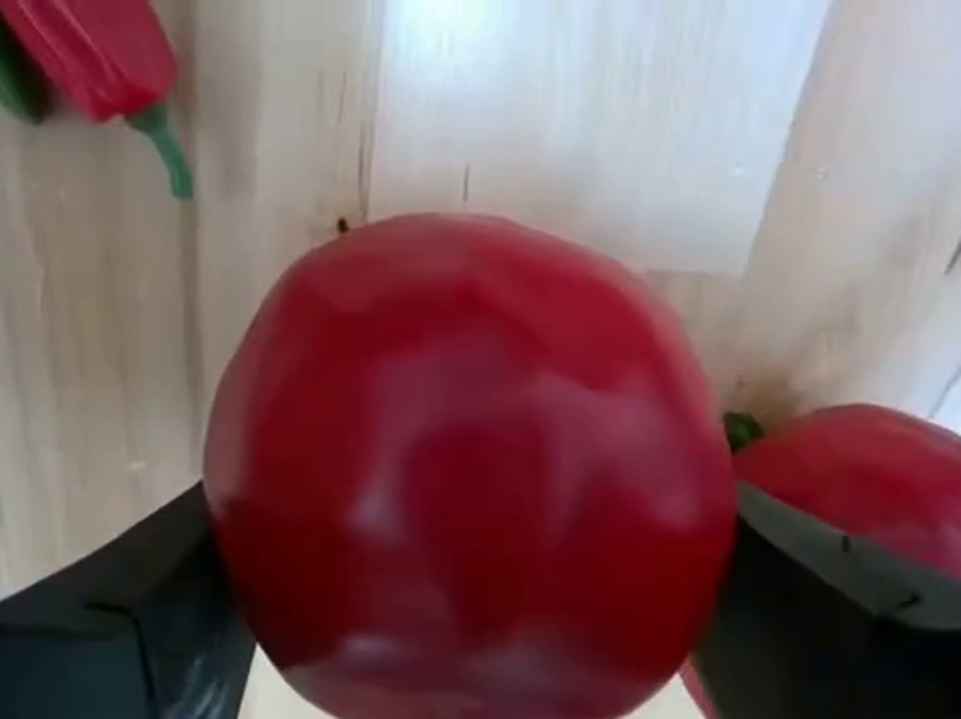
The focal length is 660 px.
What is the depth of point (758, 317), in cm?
12.6
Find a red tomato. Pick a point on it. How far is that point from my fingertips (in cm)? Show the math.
Where the fingertips would meet: at (461, 482), depth ≈ 10.9 cm
Red tomato: at (468, 478), depth ≈ 6.6 cm
Forward = object depth − fingertip depth = 6.6 − 10.9 = -4.3 cm
Right of the fingertips ≈ -0.3 cm
Down from the fingertips ≈ -0.8 cm
Total distance = √(forward² + right² + down²) = √((-4.3)² + (-0.3)² + (-0.8)²) = 4.4 cm
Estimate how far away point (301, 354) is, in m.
0.073
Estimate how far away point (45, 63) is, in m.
0.082
